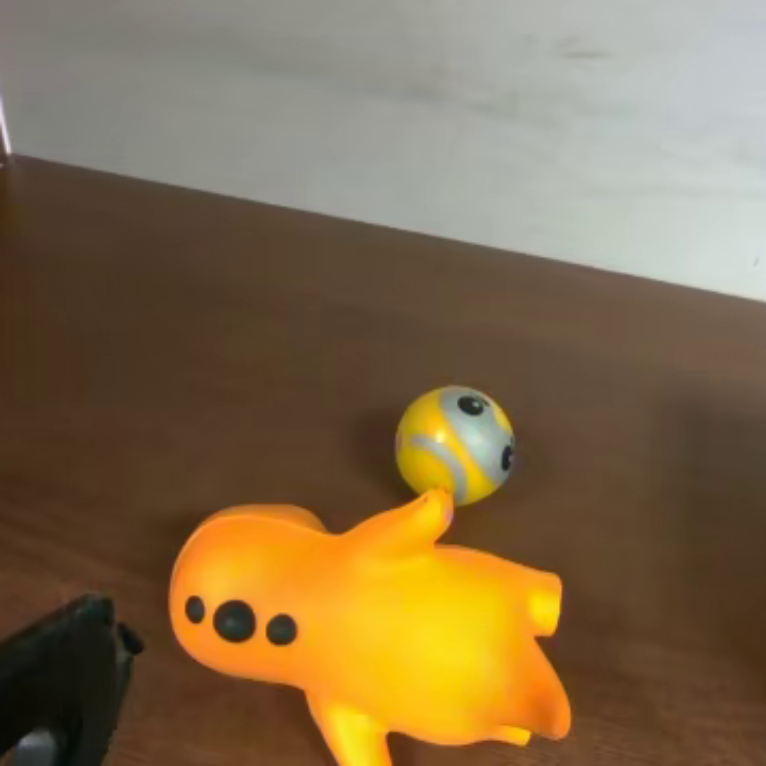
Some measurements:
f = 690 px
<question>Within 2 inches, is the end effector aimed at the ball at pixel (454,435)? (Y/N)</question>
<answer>N</answer>
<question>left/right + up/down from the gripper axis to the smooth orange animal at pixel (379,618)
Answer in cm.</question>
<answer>Move 2.5 centimeters left and 8.7 centimeters down.</answer>
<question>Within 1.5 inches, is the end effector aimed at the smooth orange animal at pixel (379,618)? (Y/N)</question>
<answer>N</answer>
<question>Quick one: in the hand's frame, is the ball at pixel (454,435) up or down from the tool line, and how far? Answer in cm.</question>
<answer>Move the gripper 8.3 centimeters down.</answer>
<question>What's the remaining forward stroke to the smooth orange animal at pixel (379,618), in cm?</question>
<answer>Something like 9.0 centimeters.</answer>
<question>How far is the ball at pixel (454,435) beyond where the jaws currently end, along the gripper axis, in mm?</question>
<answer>The ball at pixel (454,435): 195 millimeters.</answer>
